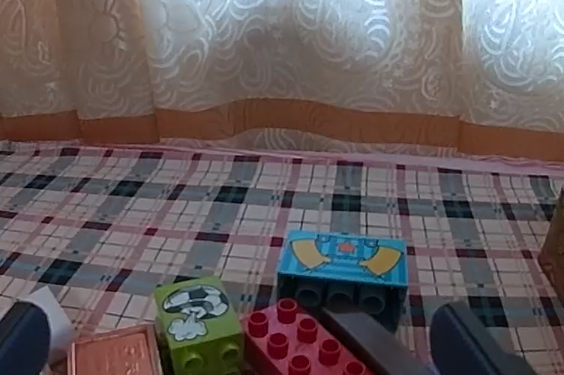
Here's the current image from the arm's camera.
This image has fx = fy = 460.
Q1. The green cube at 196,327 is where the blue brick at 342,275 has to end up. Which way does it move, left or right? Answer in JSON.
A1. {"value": "left"}

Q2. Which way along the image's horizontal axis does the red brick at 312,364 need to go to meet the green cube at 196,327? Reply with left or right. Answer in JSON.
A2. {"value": "left"}

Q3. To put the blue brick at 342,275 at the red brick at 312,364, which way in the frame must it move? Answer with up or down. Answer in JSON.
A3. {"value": "down"}

